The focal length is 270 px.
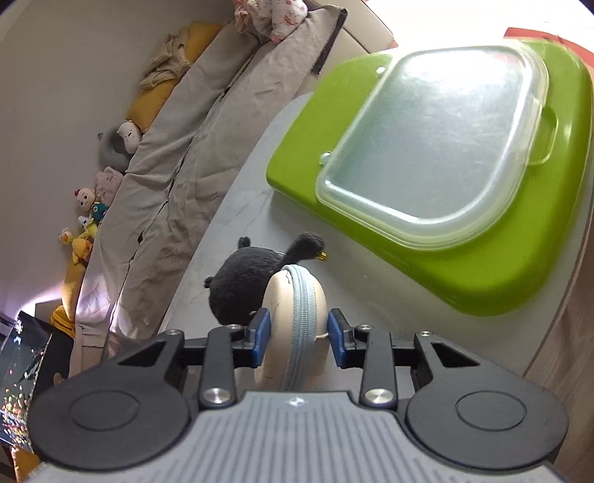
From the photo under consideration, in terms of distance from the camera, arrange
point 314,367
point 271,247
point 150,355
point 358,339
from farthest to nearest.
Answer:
point 271,247
point 314,367
point 358,339
point 150,355

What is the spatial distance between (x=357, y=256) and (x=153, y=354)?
0.586 ft

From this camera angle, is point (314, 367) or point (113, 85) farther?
point (113, 85)

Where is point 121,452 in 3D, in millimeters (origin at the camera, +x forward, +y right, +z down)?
(33, -32, 37)

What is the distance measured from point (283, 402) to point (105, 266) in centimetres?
172.7

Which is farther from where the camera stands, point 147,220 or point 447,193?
point 147,220

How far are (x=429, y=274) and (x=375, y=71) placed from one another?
258mm

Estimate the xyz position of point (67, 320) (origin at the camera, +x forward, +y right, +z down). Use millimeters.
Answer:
(1408, -1628, 502)

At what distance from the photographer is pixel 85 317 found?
1384 mm

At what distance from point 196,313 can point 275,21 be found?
110.0 centimetres

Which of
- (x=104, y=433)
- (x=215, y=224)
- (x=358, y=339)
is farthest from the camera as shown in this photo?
(x=215, y=224)

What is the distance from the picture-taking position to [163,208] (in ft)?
3.928

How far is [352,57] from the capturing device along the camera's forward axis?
0.938m

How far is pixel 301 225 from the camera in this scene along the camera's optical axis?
1.008 ft

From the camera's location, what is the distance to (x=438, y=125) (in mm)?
168

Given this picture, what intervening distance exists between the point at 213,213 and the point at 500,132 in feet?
3.056

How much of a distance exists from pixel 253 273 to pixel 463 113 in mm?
197

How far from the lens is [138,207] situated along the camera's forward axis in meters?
1.359

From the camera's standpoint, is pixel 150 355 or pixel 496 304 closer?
pixel 150 355

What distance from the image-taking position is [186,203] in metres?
0.906

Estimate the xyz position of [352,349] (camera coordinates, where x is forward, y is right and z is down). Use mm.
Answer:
(94, 20, 36)

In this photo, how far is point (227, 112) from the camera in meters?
0.911

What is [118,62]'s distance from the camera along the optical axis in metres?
1.124
